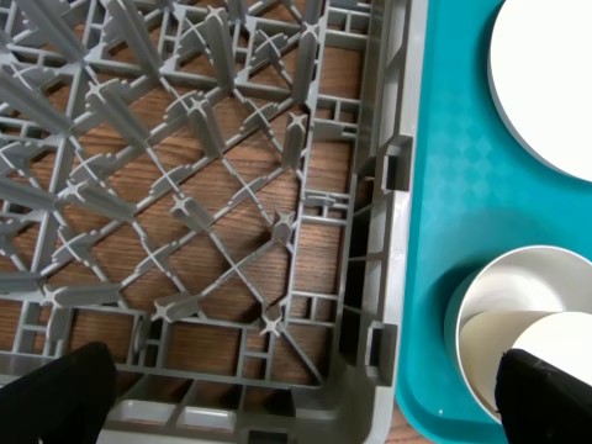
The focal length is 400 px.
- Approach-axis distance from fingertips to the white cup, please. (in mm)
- 91 millimetres
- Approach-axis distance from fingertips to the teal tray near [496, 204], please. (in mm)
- 215 millimetres
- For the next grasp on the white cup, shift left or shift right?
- right
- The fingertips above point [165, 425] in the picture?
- yes
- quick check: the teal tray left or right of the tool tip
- right
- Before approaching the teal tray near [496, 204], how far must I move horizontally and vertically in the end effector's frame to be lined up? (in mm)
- right by 147 millimetres, then down by 51 millimetres
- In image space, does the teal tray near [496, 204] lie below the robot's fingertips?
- no
